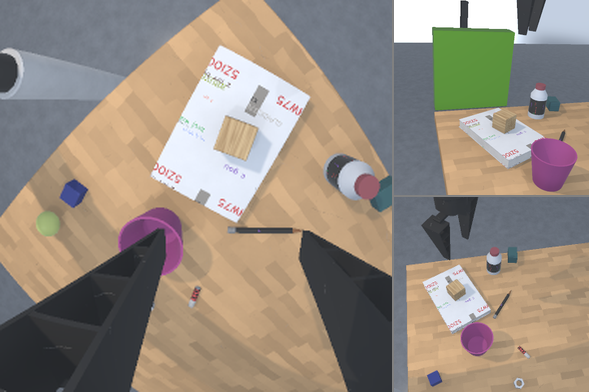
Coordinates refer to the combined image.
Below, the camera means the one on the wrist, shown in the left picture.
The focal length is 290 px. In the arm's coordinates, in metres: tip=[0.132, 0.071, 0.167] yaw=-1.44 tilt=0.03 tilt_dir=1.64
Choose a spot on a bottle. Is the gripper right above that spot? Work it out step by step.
Bottle: at (351, 176)
Going straight down, the gripper lands at: (230, 159)
Offset right in the image ≈ 0.151 m
Offset up in the image ≈ -0.006 m
Image right, in the arm's axes = (cos(yaw), sin(yaw)) = (cos(-1.44), sin(-1.44)) = (0.130, -0.991)
Image up, in the arm's axes = (-sin(yaw), cos(yaw)) = (0.991, 0.130)
Move = offset right * image right + offset up * image up = 0.151 * (0.130, -0.991) + (-0.006) * (0.991, 0.130) = (0.014, -0.150) m
New position = tip + move = (0.132, 0.071) + (0.014, -0.150) = (0.146, -0.079) m
Distance to move = sqrt(0.014^2 + (-0.150)^2) = 0.151 m
Lined up (within 0.02 m)? 0.151 >= 0.02, so no
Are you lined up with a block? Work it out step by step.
Block: at (235, 137)
Going straight down, the gripper lands at: (230, 159)
Offset right in the image ≈ 0.004 m
Offset up in the image ≈ 0.034 m
Image right, in the arm's axes = (cos(yaw), sin(yaw)) = (cos(-1.44), sin(-1.44)) = (0.130, -0.991)
Image up, in the arm's axes = (-sin(yaw), cos(yaw)) = (0.991, 0.130)
Move = offset right * image right + offset up * image up = 0.004 * (0.130, -0.991) + 0.034 * (0.991, 0.130) = (0.034, 0.000) m
New position = tip + move = (0.132, 0.071) + (0.034, 0.000) = (0.166, 0.071) m
Distance to move = sqrt(0.034^2 + 0.000^2) = 0.034 m
Lined up (within 0.02 m)? 0.034 >= 0.02, so no
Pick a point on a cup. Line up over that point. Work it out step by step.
Cup: at (150, 225)
Going straight down, the gripper lands at: (230, 159)
Offset right in the image ≈ -0.120 m
Offset up in the image ≈ -0.113 m
Image right, in the arm's axes = (cos(yaw), sin(yaw)) = (cos(-1.44), sin(-1.44)) = (0.130, -0.991)
Image up, in the arm's axes = (-sin(yaw), cos(yaw)) = (0.991, 0.130)
Move = offset right * image right + offset up * image up = -0.120 * (0.130, -0.991) + (-0.113) * (0.991, 0.130) = (-0.128, 0.104) m
New position = tip + move = (0.132, 0.071) + (-0.128, 0.104) = (0.004, 0.175) m
Distance to move = sqrt((-0.128)^2 + 0.104^2) = 0.165 m
Lined up before the move (within 0.02 m)? 0.165 >= 0.02, so no
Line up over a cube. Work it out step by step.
Cube: at (74, 193)
Going straight down, the gripper lands at: (230, 159)
Offset right in the image ≈ -0.237 m
Offset up in the image ≈ -0.062 m
Image right, in the arm's axes = (cos(yaw), sin(yaw)) = (cos(-1.44), sin(-1.44)) = (0.130, -0.991)
Image up, in the arm's axes = (-sin(yaw), cos(yaw)) = (0.991, 0.130)
Move = offset right * image right + offset up * image up = -0.237 * (0.130, -0.991) + (-0.062) * (0.991, 0.130) = (-0.092, 0.227) m
New position = tip + move = (0.132, 0.071) + (-0.092, 0.227) = (0.040, 0.298) m
Distance to move = sqrt((-0.092)^2 + 0.227^2) = 0.245 m
Lined up before the move (within 0.02 m)? 0.245 >= 0.02, so no
